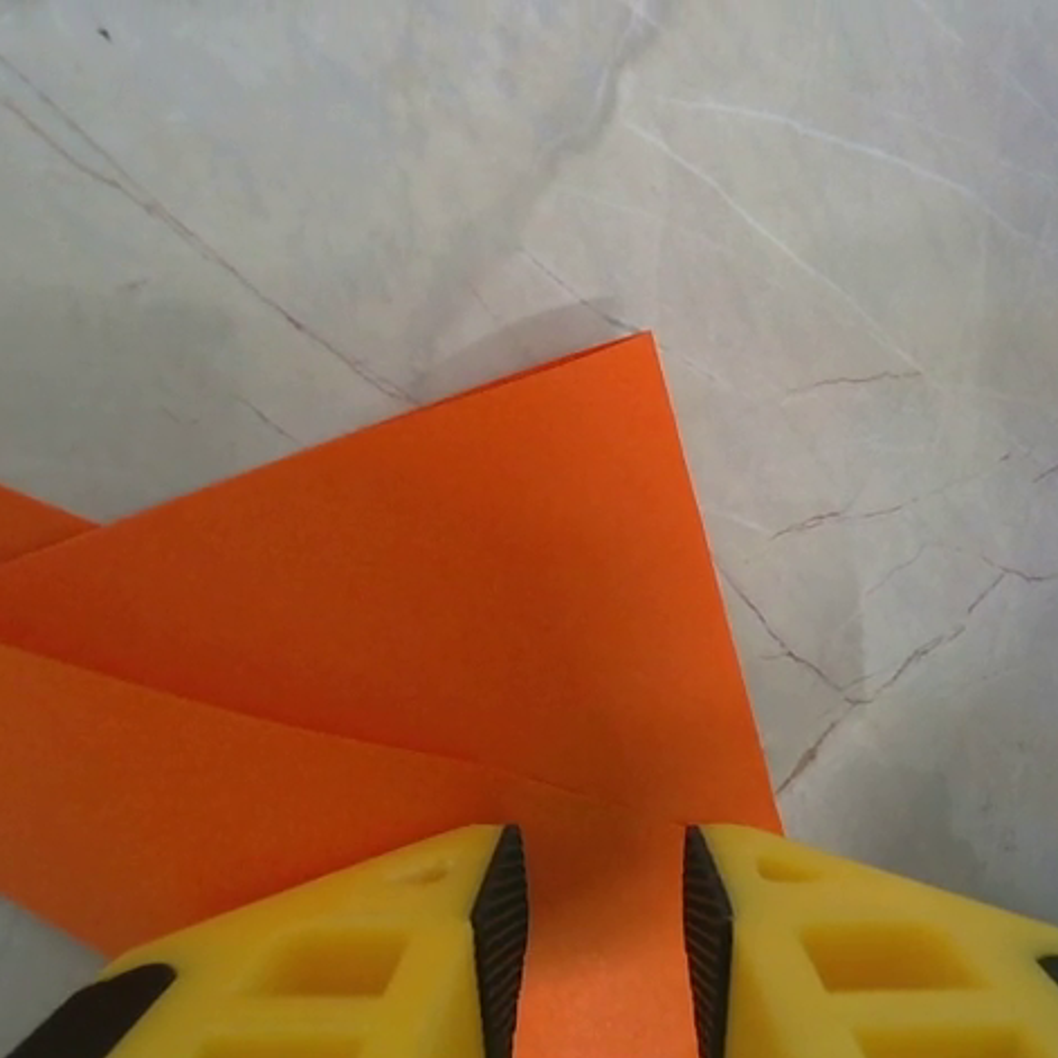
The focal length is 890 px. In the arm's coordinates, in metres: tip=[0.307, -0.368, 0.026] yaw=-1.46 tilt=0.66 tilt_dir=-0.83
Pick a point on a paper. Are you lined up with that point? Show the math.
Paper: pixel (468, 587)
Spot straight below the gripper: (574, 850)
Gap right in the image ≈ -0.013 m
Gap up in the image ≈ 0.031 m
Image right, in the arm's axes = (cos(yaw), sin(yaw)) = (cos(-1.46), sin(-1.46)) = (0.111, -0.994)
Image up, in the arm's axes = (-sin(yaw), cos(yaw)) = (0.994, 0.111)
Move = gap right × image right + gap up × image up = -0.013 × (0.111, -0.994) + 0.031 × (0.994, 0.111) = (0.029, 0.016) m
Goal = tip + move = (0.307, -0.368) + (0.029, 0.016) = (0.336, -0.352) m
Distance to move = √(0.029² + 0.016²) = 0.033 m
Lined up (within 0.02 m)? 0.033 ≥ 0.02, so no
